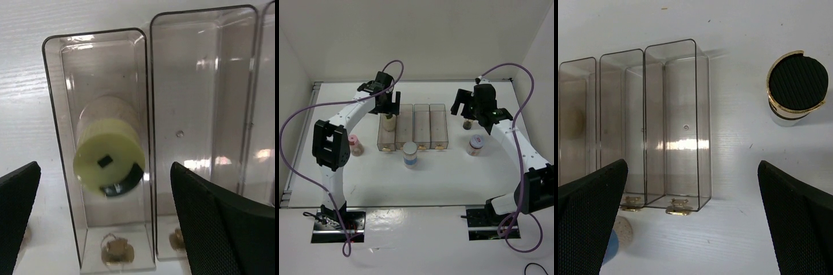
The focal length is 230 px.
Q: I want to know the distance between the gripper fingertips and the small brass-coloured clasp seen at <115, 252>.
(a) 0.074m
(b) 0.694m
(c) 0.330m
(d) 0.157m
A: (d) 0.157m
Q: Please report the left/right offset of the yellow-green-capped jar seen at <108, 158> from the gripper. Measure in metres.
A: right 0.003m
